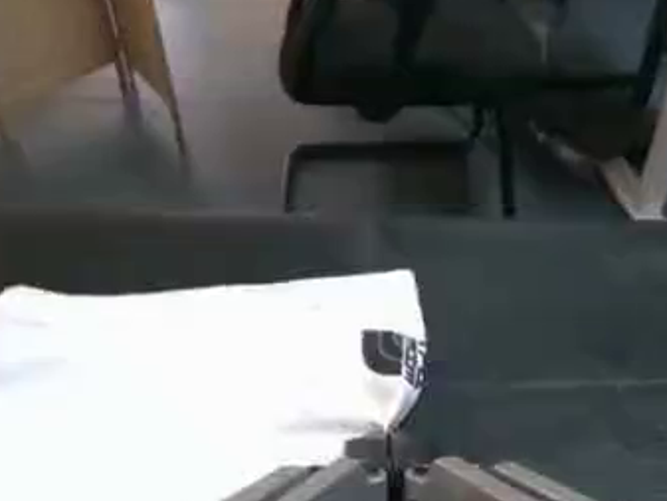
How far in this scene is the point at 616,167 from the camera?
70.80 inches

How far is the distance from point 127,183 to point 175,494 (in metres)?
1.80

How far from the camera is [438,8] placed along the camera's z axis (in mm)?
1300

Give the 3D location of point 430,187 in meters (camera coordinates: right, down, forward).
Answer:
(0.274, -0.175, 1.822)

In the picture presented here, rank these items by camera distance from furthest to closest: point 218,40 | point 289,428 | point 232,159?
1. point 218,40
2. point 232,159
3. point 289,428

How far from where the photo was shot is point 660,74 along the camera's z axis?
2.22 meters

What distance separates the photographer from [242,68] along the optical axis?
8.106 ft

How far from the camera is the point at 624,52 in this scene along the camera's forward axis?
89.77 inches

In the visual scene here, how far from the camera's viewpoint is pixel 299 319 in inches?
10.21

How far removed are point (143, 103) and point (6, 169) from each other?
1.710 feet

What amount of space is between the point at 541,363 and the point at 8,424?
0.19m

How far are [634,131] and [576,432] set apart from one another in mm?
1904

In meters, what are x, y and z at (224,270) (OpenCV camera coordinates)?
(-0.047, 0.009, 0.287)

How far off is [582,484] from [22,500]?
179 mm

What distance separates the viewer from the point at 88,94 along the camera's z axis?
2.32 m

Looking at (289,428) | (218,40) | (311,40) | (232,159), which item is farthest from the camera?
(218,40)

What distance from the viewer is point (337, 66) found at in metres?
1.29

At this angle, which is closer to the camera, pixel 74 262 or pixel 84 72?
pixel 74 262

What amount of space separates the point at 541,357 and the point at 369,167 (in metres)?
1.70

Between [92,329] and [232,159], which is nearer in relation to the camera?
[92,329]

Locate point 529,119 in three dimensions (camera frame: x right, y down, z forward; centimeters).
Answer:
(59.6, -39.3, 196.1)

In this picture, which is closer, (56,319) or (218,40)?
(56,319)

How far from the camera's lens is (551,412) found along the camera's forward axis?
8.68 inches
